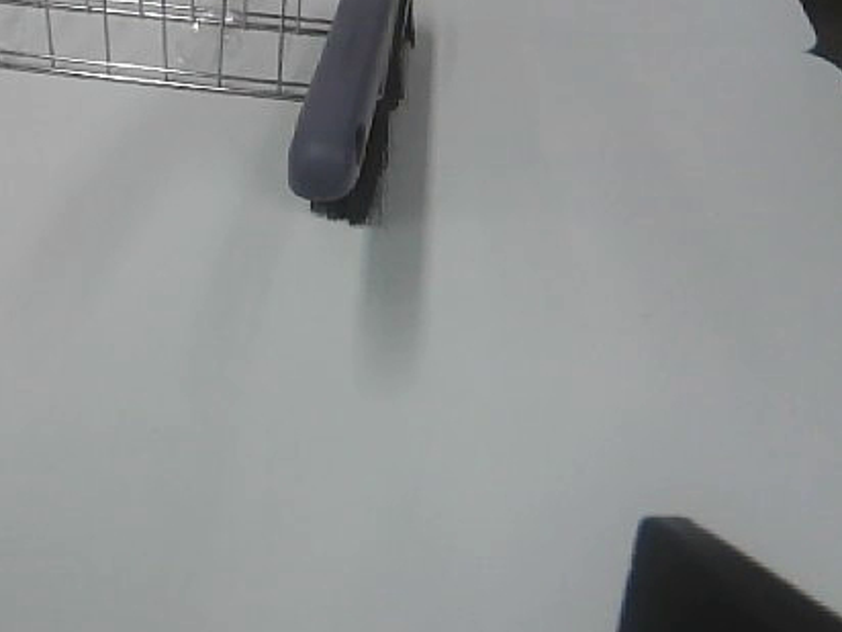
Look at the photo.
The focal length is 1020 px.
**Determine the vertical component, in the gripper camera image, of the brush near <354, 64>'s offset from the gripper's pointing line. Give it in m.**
up by 0.019 m

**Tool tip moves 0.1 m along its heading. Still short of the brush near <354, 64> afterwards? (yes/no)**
yes

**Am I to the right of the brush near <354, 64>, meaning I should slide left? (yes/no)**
no

